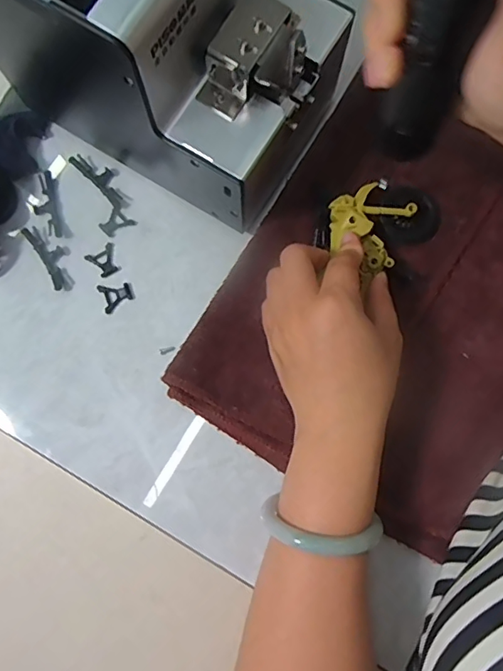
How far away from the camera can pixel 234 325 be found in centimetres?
32.9

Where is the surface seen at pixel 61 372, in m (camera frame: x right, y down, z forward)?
(-0.128, 0.025, 0.338)

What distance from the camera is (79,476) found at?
326 millimetres

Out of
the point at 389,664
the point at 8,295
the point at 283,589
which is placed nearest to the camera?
the point at 283,589

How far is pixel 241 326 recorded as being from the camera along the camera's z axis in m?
0.330

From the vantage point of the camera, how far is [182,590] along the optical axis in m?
0.317

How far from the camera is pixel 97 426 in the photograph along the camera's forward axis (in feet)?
1.082

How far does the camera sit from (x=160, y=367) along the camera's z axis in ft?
1.102

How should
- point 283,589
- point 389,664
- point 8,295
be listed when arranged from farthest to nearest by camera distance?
point 8,295
point 389,664
point 283,589

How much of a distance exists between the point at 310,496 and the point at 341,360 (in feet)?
0.250

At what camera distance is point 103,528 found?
324 millimetres

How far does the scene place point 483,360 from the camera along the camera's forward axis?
1.057ft

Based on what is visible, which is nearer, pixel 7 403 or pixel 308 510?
pixel 308 510

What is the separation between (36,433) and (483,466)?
0.285m

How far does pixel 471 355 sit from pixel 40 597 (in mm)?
316

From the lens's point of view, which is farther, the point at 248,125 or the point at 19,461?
the point at 19,461

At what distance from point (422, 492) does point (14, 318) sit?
28.8 centimetres

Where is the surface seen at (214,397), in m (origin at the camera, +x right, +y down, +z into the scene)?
(-0.024, 0.040, 0.319)

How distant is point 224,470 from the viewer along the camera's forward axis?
1.064 feet

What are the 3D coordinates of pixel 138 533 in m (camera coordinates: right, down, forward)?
(-0.072, 0.127, 0.323)

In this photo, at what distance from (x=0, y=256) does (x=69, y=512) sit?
0.181 metres

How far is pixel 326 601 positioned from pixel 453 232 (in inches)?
9.68

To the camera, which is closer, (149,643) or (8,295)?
(149,643)
